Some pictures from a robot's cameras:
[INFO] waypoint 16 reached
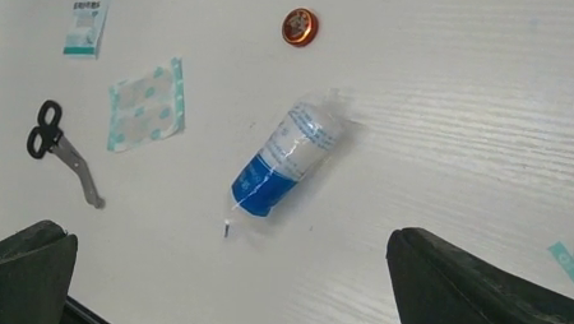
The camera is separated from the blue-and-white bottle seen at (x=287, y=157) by 34.8 centimetres.
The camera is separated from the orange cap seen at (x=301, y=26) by 38.3 centimetres.
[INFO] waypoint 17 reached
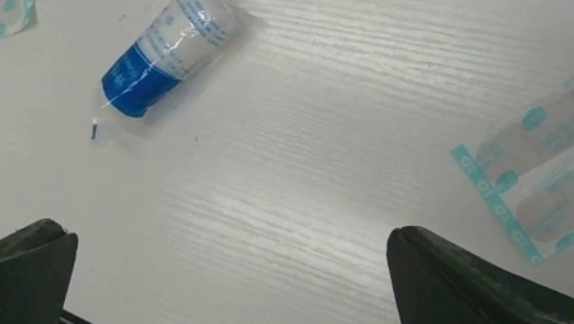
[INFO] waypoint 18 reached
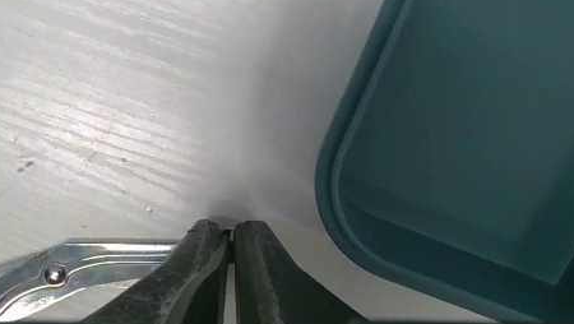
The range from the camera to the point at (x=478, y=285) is 13.4 centimetres.
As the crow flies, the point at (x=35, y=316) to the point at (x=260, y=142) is 8.4 centimetres.
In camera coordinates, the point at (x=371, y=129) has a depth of 14.4 centimetres.
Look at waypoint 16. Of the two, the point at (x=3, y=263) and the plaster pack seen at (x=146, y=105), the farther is the plaster pack seen at (x=146, y=105).
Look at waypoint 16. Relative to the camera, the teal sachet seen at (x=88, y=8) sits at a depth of 53.2 centimetres.
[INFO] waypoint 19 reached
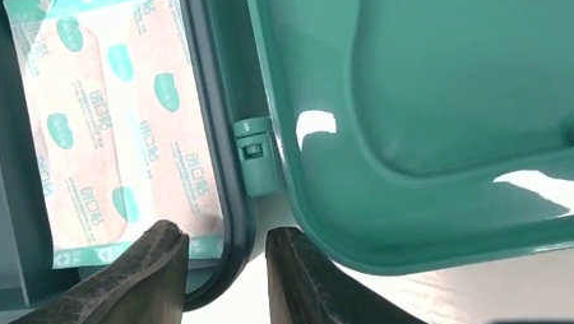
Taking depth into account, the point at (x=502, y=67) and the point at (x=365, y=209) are 5.2 centimetres apart.
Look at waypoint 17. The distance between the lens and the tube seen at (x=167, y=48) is 28.9 centimetres.
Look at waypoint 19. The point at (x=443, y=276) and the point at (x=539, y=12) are 13.1 centimetres apart.
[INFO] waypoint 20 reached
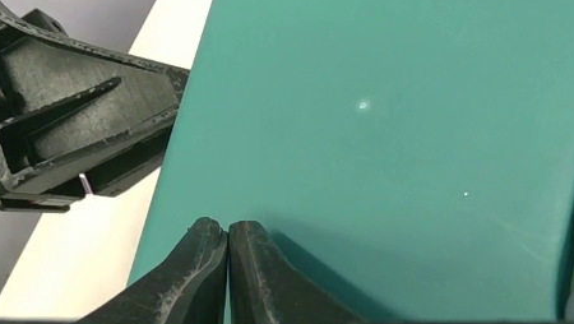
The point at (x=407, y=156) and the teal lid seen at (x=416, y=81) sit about 2.0 centimetres from each other.
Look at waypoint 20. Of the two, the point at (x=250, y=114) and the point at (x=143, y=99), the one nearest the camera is the point at (x=250, y=114).
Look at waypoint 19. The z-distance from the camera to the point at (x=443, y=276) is 24.7 centimetres.
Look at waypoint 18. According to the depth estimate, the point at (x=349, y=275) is 15.4 centimetres from the camera.
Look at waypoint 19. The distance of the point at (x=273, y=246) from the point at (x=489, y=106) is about 6.9 centimetres.
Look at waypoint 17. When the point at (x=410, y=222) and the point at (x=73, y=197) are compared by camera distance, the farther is the point at (x=73, y=197).
